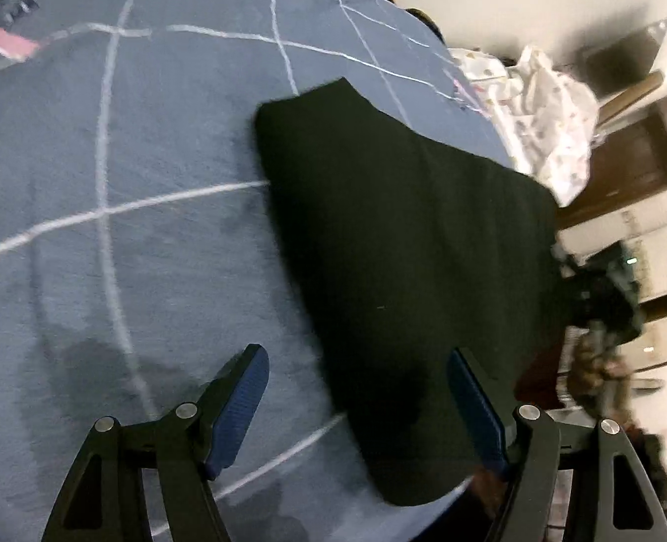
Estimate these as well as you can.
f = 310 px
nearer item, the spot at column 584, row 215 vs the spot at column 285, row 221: spot at column 285, row 221
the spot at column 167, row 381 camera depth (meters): 0.100
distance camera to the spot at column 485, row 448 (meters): 0.068
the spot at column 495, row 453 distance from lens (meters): 0.061
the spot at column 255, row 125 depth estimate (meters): 0.152
